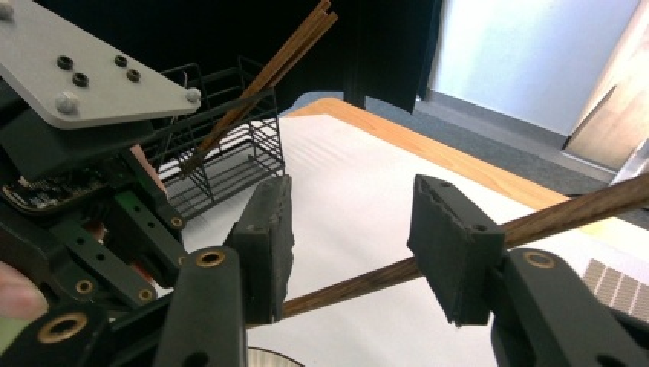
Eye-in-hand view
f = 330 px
(1) Does pixel (596, 118) or pixel (536, 164) sit farther from the camera?
Solution: Pixel (596, 118).
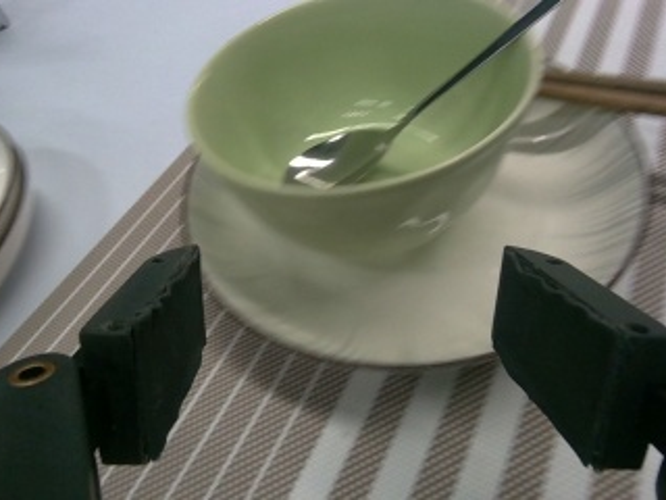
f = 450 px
(2) Does pixel (244, 371) or pixel (88, 276) sit farther from the camera?
Solution: Pixel (88, 276).
